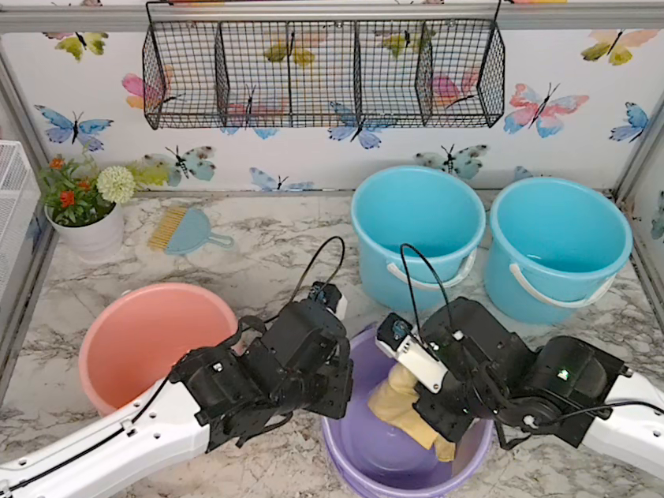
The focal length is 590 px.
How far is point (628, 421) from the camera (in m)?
0.47
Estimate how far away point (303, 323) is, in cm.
55.9
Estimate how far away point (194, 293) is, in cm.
86.2
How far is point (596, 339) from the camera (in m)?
1.02
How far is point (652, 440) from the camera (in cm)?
46.3
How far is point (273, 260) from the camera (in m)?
1.13
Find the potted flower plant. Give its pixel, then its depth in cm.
(85, 207), 102.1 cm
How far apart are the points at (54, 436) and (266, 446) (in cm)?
32.9
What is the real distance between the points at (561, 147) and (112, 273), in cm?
90.3
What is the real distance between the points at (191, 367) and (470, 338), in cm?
25.4
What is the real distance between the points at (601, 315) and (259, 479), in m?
0.65
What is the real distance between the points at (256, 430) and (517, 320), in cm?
63.7
